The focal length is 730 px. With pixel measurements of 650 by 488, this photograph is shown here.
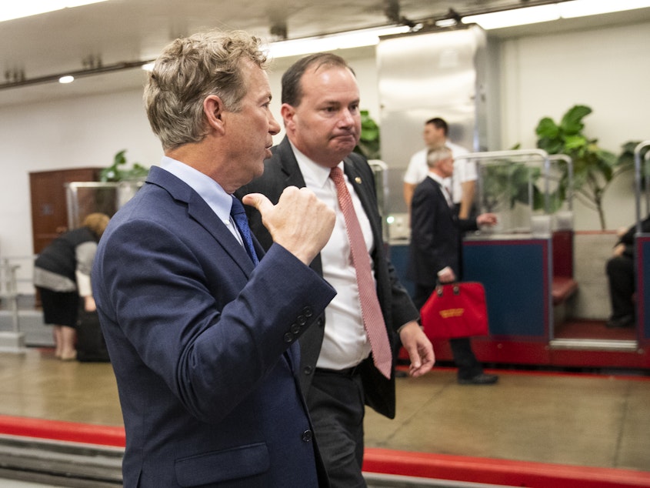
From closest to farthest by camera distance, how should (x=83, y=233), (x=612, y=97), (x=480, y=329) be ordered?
(x=480, y=329) → (x=83, y=233) → (x=612, y=97)

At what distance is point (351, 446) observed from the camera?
2154mm

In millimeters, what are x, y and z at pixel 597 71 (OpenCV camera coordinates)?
(3453, -2180, 9281)

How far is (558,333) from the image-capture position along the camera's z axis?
6.38 meters

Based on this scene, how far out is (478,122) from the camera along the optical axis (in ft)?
25.7

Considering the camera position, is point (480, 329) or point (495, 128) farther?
point (495, 128)

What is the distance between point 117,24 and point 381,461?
5.46 m

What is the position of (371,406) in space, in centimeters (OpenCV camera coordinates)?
(15, 54, 244)

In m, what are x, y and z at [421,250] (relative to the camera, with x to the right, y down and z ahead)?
(0.72, 0.05, 5.44)

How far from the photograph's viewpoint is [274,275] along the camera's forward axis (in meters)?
1.16

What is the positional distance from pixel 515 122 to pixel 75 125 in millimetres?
7943

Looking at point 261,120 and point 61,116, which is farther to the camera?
point 61,116

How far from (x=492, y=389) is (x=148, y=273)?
15.1 feet

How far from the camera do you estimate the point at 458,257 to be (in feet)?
18.2

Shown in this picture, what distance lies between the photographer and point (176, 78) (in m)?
1.29

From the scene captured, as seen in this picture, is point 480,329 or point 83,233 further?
point 83,233

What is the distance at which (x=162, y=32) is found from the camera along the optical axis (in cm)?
789

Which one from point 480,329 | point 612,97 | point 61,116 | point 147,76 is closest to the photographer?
point 147,76

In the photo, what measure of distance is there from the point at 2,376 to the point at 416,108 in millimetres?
4949

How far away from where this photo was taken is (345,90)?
2.33 meters

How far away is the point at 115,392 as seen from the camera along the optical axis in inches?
232

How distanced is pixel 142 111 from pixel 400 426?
9.42 meters

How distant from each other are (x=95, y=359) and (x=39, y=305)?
4.53 metres
